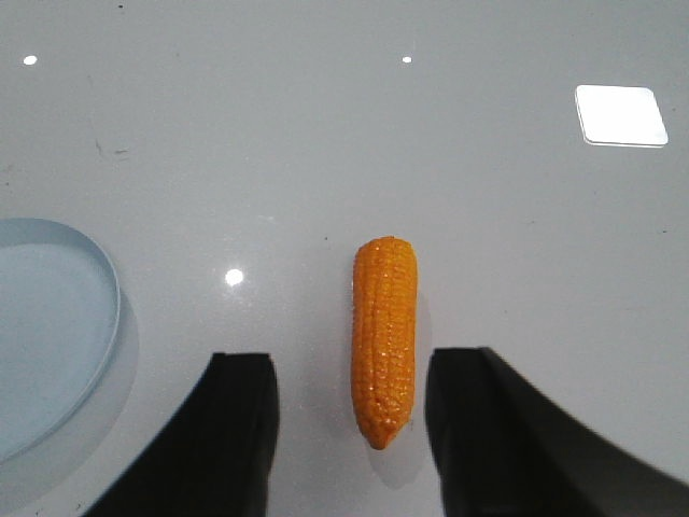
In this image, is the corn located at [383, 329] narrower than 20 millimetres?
No
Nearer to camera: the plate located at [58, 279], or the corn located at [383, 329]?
corn
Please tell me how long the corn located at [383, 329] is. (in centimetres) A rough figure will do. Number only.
13
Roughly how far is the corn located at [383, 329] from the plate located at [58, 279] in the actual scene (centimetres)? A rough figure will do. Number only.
24
